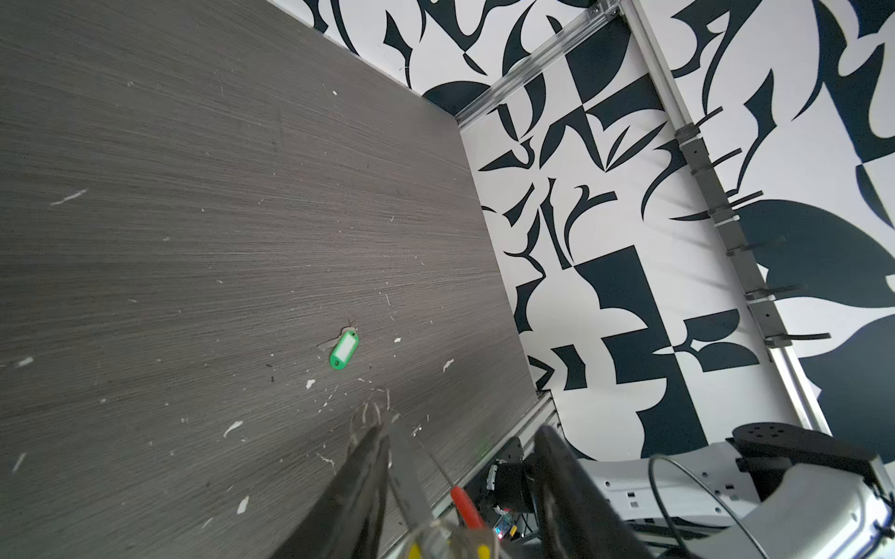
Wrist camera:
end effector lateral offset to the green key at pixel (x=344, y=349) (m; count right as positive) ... -0.136
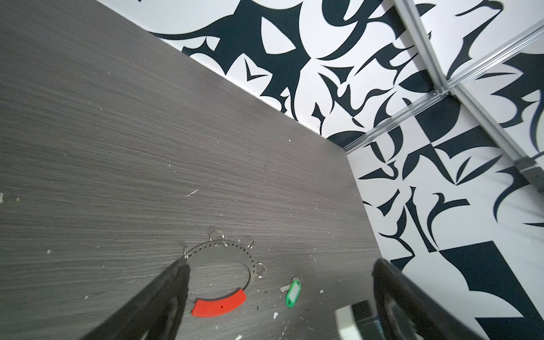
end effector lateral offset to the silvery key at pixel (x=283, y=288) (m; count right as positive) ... 0.012
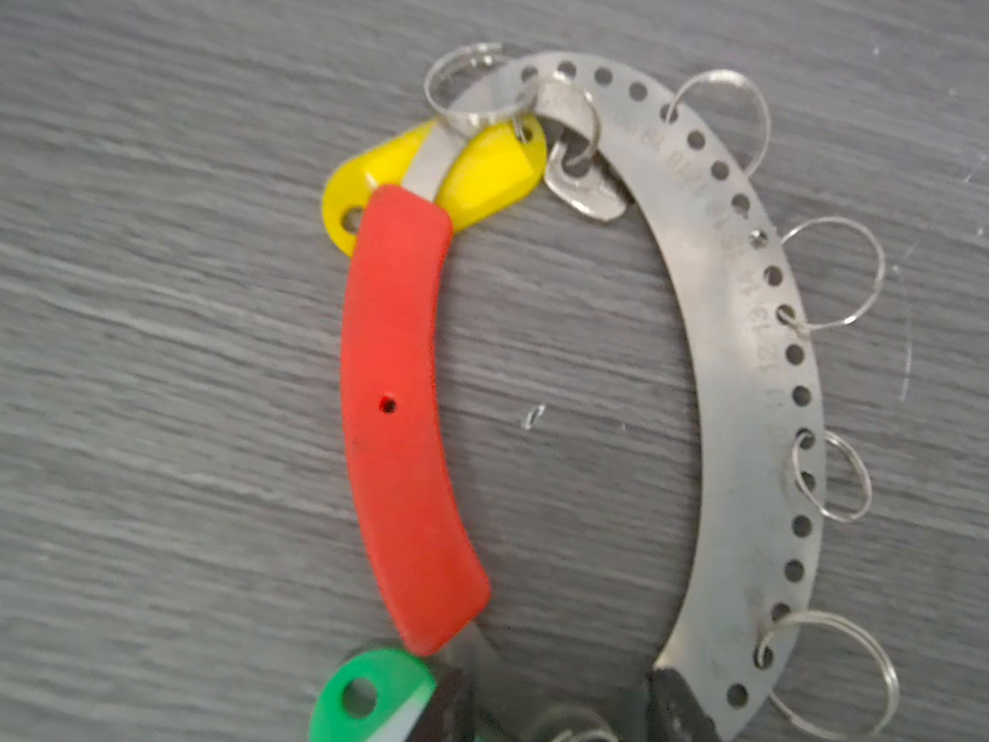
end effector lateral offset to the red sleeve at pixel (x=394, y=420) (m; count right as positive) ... -0.030
